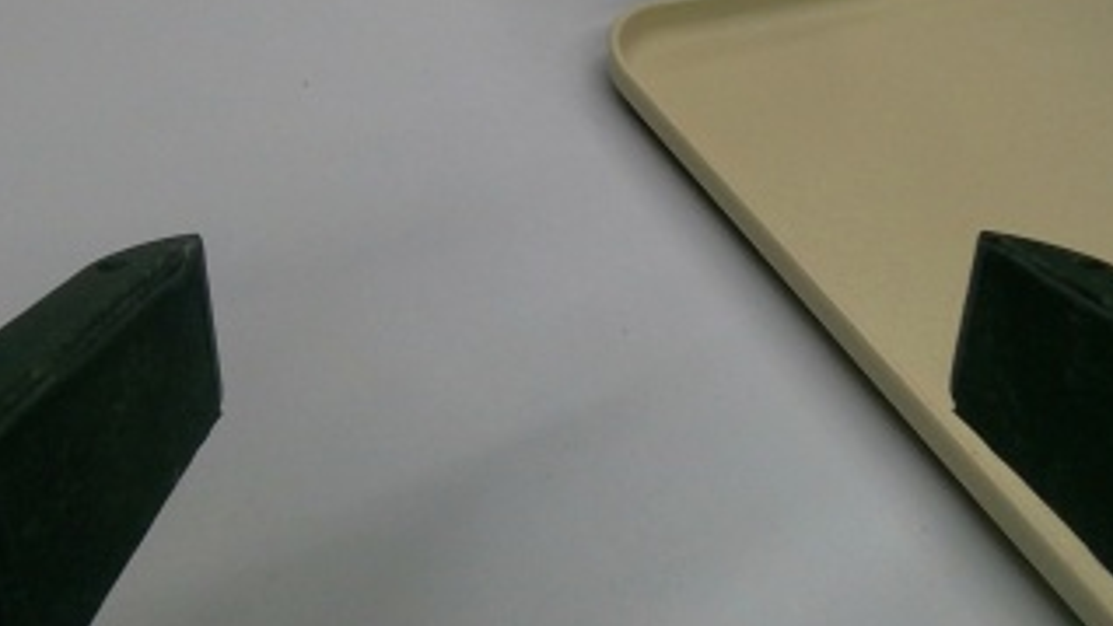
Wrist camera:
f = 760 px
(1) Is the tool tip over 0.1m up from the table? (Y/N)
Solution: N
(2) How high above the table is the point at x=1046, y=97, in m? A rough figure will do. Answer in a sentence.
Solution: Its height is 0.00m.
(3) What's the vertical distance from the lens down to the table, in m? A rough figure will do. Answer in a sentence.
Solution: It's 0.14m up.
